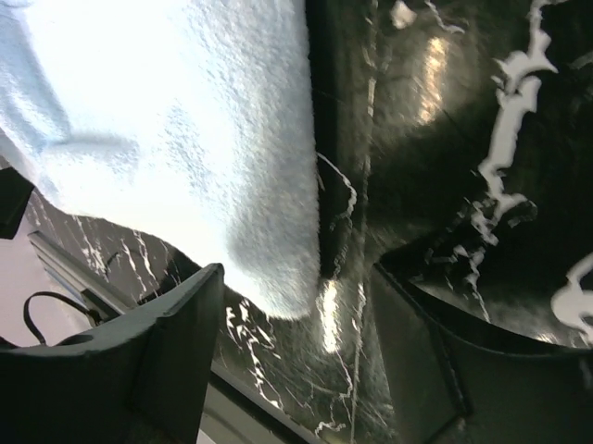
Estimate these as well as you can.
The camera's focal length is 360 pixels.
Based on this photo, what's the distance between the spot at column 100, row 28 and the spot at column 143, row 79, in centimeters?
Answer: Best guess: 4.0 cm.
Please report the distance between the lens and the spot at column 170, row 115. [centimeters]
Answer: The camera is 16.4 cm from the spot at column 170, row 115.
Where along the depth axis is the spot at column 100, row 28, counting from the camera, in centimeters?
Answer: 18.1 cm or so.
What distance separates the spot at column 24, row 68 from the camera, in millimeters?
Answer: 241 mm from the camera.
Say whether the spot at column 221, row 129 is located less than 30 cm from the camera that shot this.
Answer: Yes
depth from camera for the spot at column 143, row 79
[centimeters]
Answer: Roughly 17.1 cm.
